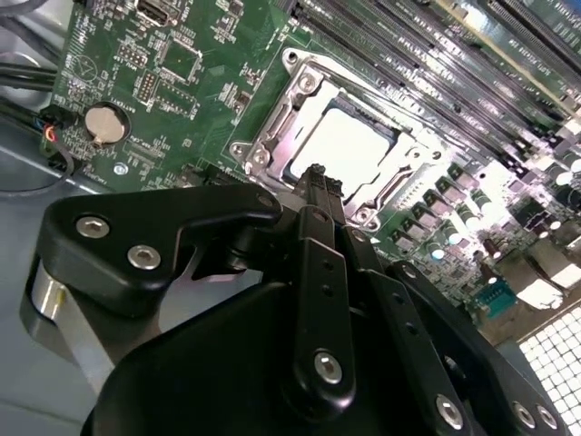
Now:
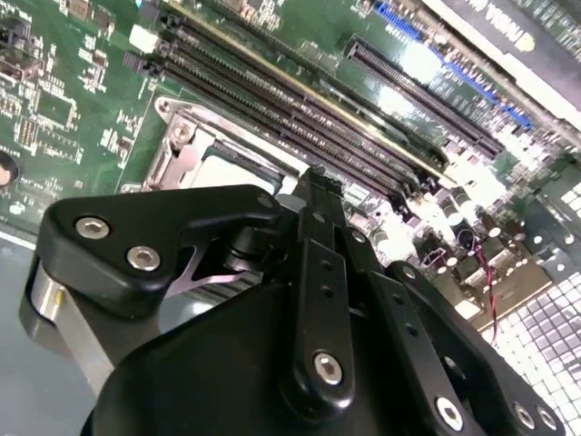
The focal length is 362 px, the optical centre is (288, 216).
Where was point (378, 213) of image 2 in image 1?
[482, 175]
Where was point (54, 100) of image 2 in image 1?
[181, 51]
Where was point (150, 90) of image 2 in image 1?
[279, 40]
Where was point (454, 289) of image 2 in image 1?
[553, 255]
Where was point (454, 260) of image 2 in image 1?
[557, 223]
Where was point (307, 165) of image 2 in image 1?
[421, 122]
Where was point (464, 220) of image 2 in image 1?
[568, 182]
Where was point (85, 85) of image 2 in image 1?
[216, 36]
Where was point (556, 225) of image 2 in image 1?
out of view
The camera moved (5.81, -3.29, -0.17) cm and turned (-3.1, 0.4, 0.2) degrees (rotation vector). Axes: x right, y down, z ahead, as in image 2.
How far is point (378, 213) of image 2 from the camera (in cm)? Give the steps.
Same point in image 1: (482, 175)
Lens distortion: small
Corrected for the turn = (482, 175) rotated by (3.1, -0.4, -0.2) degrees = (480, 155)
Shift in x = 480 − 378 = 102 px
Pixels from centre = 480 − 288 = 192 px
Depth = (focal length × move right − pixels from centre × move ahead) / shift = (362 × 5.81 − 192 × (-0.17)) / 102 = (2103.22 − (-32.64)) / 102 = 2135.86 / 102 = 20.9 cm
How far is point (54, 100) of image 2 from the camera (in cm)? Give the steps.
Same point in image 1: (181, 51)
Lens distortion: small
Corrected for the turn = (181, 51) rotated by (3.1, -0.4, -0.2) degrees = (175, 27)
Shift in x = 175 − 54 = 121 px
Pixels from centre = 175 − 288 = -113 px
Depth = (focal length × move right − pixels from centre × move ahead) / shift = (362 × 5.81 − (-113) × (-0.17)) / 121 = (2103.22 − 19.21) / 121 = 2084.01 / 121 = 17.2 cm
